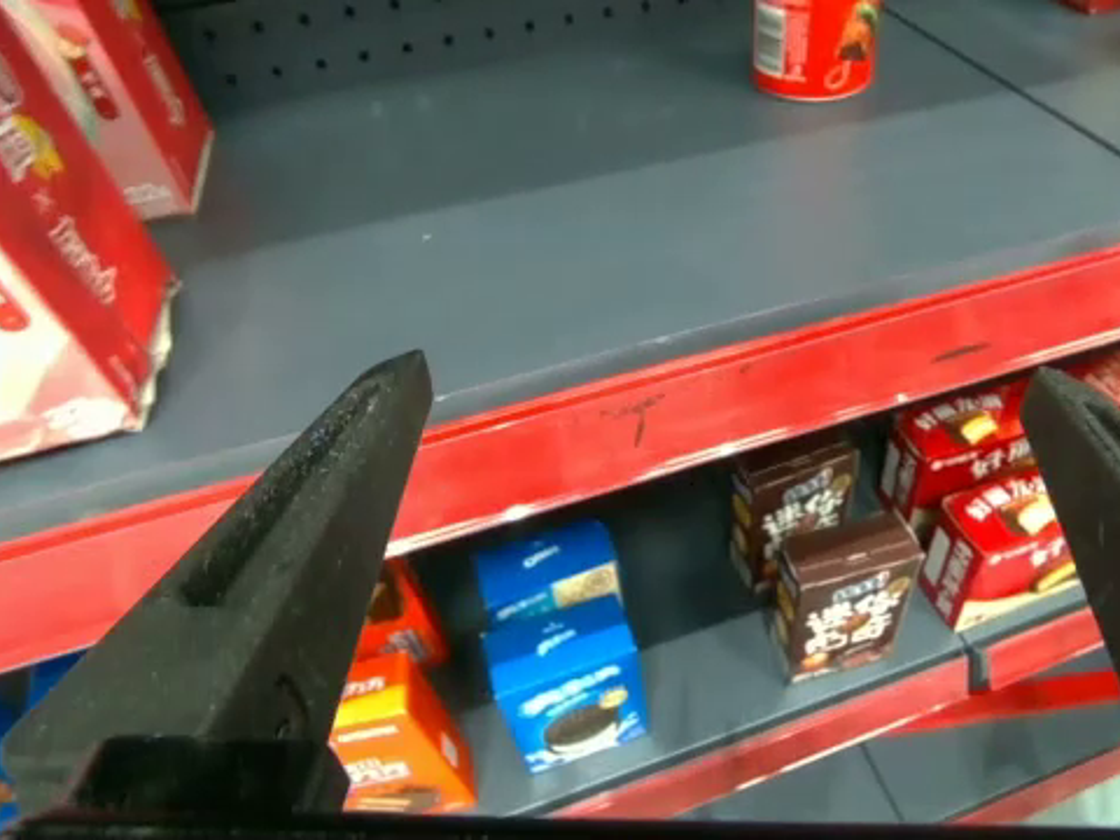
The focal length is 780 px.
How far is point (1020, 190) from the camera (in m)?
0.344
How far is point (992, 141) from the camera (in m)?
0.375
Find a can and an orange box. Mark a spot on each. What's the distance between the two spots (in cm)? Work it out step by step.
Can: at (801, 73), depth ≈ 39.9 cm
Orange box: at (397, 743), depth ≈ 48.4 cm
Offset in the image plane ≈ 44.5 cm
Depth offset = 48.4 - 39.9 = 8.5 cm
Straight-line distance = √(offset in the image plane² + depth offset²) = √(44.5² + 8.5²) = 45.3 cm
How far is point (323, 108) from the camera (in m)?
0.439
